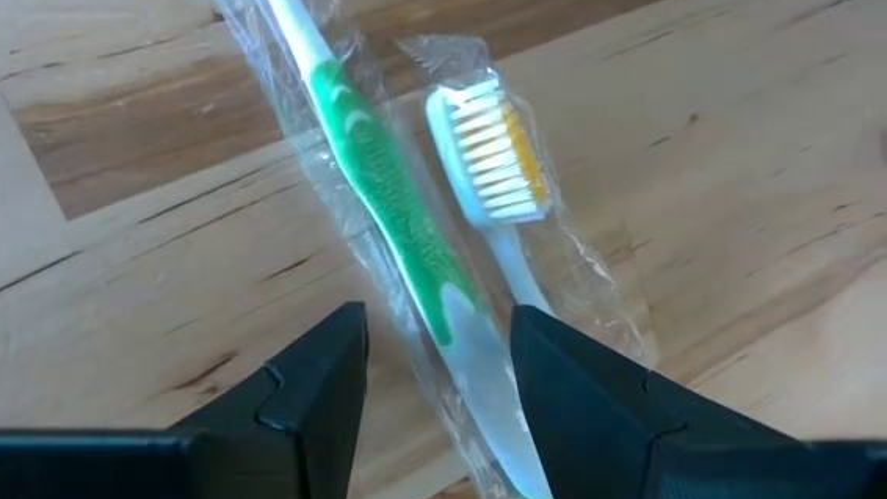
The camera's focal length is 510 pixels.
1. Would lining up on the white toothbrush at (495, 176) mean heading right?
Yep.
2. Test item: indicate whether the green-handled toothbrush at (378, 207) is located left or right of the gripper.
Left for the green-handled toothbrush at (378, 207).
